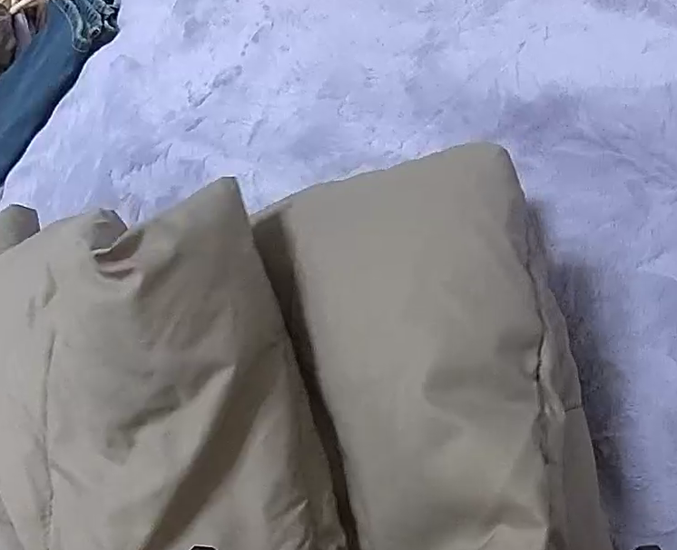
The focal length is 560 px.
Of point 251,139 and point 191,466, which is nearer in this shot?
point 191,466

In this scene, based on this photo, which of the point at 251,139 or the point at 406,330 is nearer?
the point at 406,330

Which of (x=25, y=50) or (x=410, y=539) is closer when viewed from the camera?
(x=410, y=539)

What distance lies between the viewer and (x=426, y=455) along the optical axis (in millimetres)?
120

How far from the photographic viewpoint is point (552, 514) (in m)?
0.105

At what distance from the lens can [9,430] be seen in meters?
0.160

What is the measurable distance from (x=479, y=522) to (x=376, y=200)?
0.297 feet

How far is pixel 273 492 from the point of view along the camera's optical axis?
0.431 feet

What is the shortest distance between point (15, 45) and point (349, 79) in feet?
2.549

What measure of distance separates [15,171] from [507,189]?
27.37 inches

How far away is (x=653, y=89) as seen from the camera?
20.1 cm

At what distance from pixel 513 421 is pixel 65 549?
133mm

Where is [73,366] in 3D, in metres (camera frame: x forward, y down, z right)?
(0.143, 0.021, -0.075)

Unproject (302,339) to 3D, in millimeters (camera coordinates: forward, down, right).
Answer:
(154, 18, -10)

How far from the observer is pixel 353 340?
0.459 feet

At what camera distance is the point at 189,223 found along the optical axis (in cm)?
14.8

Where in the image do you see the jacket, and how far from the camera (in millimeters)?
[346, 468], 139 millimeters

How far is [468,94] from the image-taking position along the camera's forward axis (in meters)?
0.260
